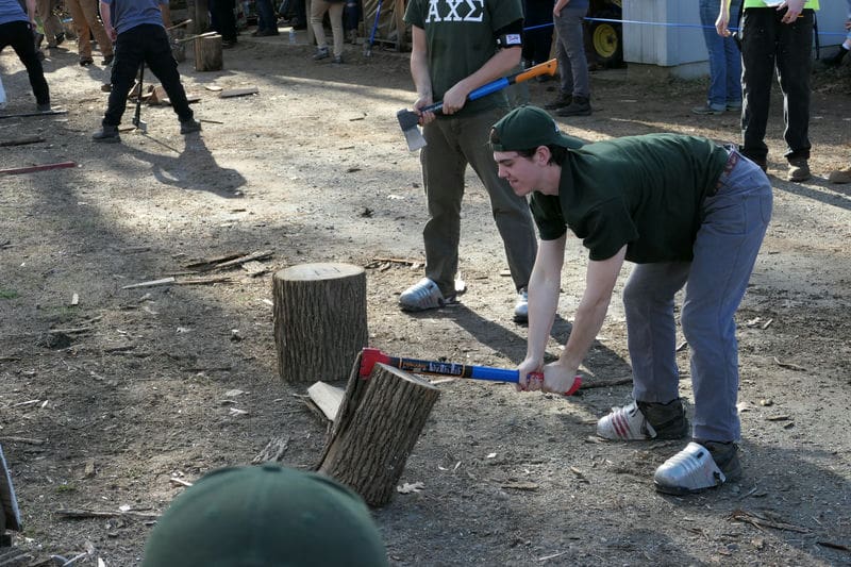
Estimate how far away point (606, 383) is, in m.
5.312
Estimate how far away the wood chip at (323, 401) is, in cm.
500.4
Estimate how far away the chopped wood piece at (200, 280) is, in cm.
712.1
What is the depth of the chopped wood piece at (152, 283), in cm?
710.2
